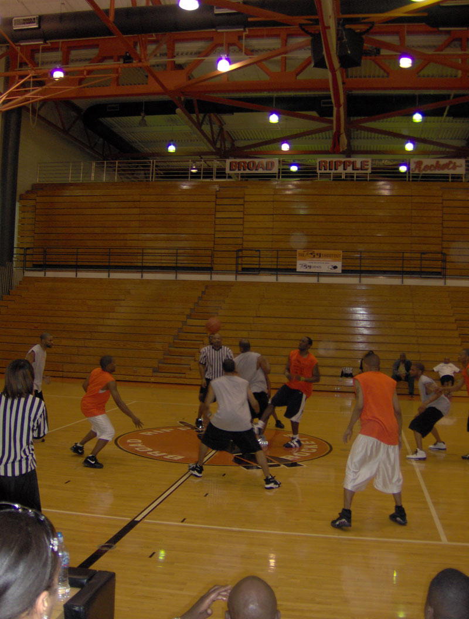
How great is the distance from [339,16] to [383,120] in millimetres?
12743

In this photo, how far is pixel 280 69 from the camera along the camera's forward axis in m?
17.8

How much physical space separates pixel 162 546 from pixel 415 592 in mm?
1955

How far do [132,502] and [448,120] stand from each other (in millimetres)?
22226

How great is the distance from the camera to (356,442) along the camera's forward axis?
4953 millimetres

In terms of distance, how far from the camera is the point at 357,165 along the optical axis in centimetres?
2084

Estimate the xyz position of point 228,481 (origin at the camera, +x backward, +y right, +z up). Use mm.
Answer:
(-6273, -66, -2044)

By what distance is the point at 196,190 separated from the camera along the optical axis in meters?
21.4

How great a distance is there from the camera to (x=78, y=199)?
22.2 metres

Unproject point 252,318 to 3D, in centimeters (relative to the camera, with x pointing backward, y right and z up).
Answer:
(-1731, 61, -30)

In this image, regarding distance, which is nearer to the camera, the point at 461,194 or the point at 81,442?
the point at 81,442

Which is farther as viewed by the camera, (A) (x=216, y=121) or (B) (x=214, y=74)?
(A) (x=216, y=121)

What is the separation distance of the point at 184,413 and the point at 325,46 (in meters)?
8.49

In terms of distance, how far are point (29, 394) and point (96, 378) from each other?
9.99 feet

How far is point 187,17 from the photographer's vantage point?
45.8 feet

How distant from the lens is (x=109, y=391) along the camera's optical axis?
6.65 metres

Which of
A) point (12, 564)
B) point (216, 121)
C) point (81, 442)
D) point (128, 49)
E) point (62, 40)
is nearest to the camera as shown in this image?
point (12, 564)

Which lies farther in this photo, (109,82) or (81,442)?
(109,82)

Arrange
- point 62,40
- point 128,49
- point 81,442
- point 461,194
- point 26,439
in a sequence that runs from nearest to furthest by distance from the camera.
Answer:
point 26,439, point 81,442, point 128,49, point 62,40, point 461,194

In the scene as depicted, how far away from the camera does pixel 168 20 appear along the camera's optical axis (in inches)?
552

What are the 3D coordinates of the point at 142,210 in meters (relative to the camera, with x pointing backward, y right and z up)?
(-21.78, -3.81, 4.07)

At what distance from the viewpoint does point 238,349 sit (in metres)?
16.2

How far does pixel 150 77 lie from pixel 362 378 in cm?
1490
